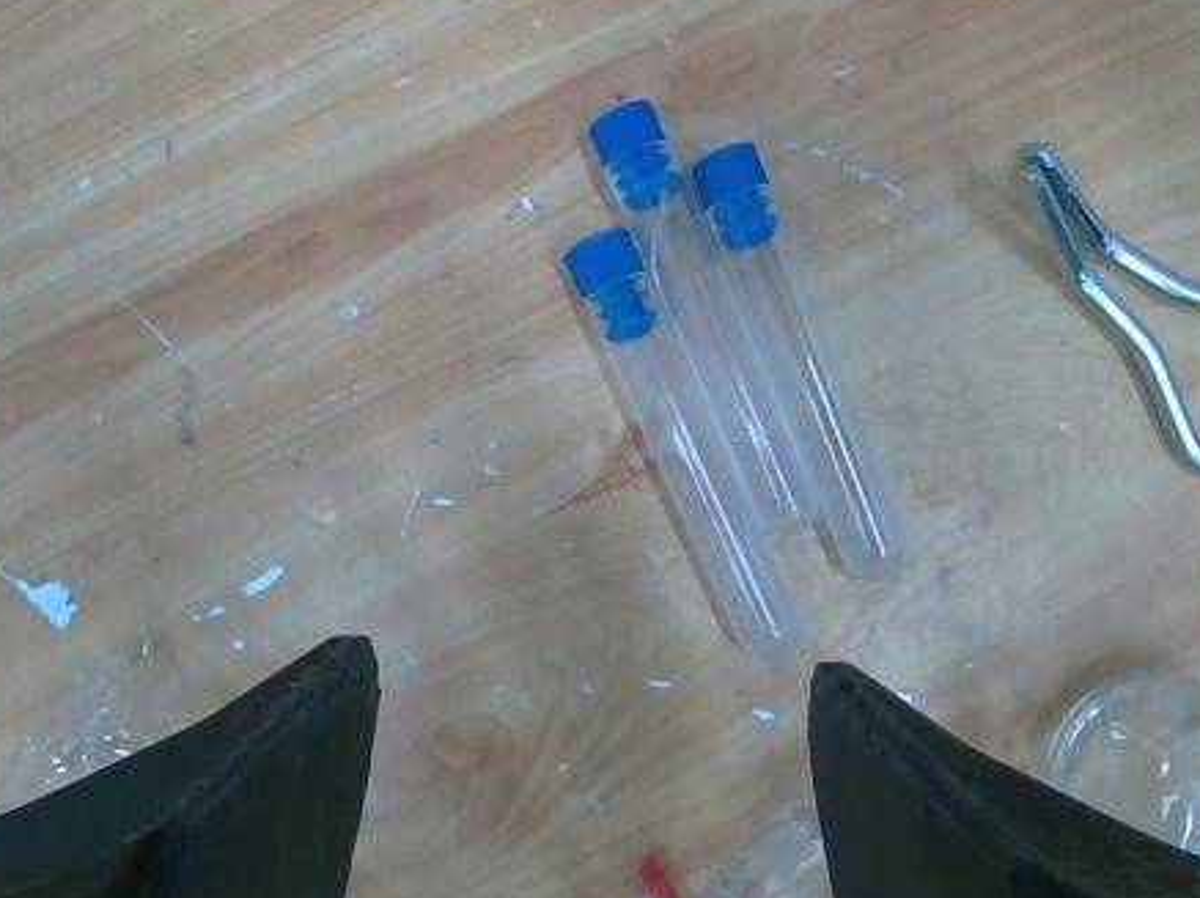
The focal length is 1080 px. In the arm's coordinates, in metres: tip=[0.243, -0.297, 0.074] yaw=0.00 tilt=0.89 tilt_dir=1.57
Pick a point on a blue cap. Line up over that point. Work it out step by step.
Blue cap: at (731, 179)
Going straight down, the gripper lands at: (589, 645)
Offset right in the picture ≈ 0.024 m
Offset up in the picture ≈ 0.086 m
Picture right, in the arm's axes = (cos(yaw), sin(yaw)) = (cos(0.00), sin(0.00)) = (1.000, 0.000)
Picture up, in the arm's axes = (-sin(yaw), cos(yaw)) = (0.000, 1.000)
Move = offset right × picture right + offset up × picture up = 0.024 × (1.000, 0.000) + 0.086 × (0.000, 1.000) = (0.024, 0.086) m
Target = tip + move = (0.243, -0.297) + (0.024, 0.086) = (0.267, -0.211) m
Distance to move = √(0.024² + 0.086²) = 0.089 m
Lined up to begin with (within 0.02 m)? 0.089 ≥ 0.02, so no
